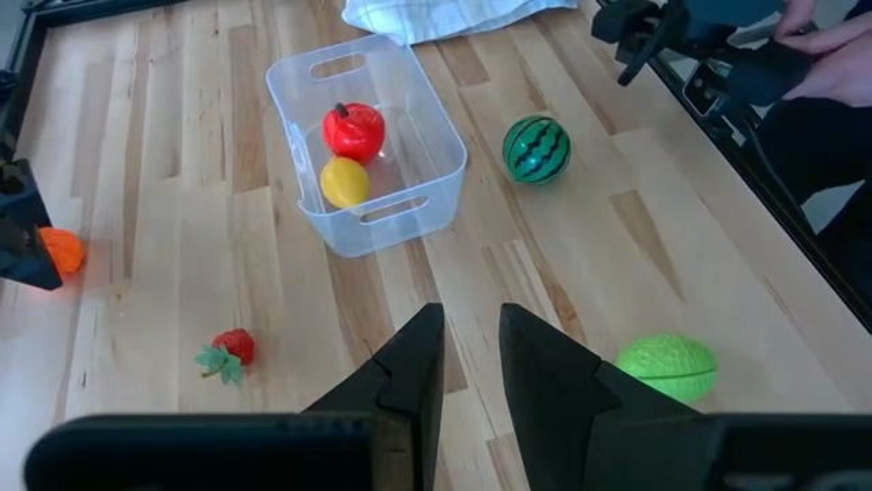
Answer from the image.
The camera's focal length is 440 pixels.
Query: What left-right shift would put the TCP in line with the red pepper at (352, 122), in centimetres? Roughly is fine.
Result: 9cm left.
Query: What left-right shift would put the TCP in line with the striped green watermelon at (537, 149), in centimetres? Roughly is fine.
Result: 8cm right.
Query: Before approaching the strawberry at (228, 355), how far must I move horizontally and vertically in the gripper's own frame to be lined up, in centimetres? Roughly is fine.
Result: 17cm left, 13cm down.
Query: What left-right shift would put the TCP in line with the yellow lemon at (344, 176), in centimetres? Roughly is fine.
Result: 10cm left.
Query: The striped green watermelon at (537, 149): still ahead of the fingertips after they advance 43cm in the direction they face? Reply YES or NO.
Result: NO.
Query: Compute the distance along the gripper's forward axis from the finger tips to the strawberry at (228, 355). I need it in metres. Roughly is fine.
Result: 0.19m.
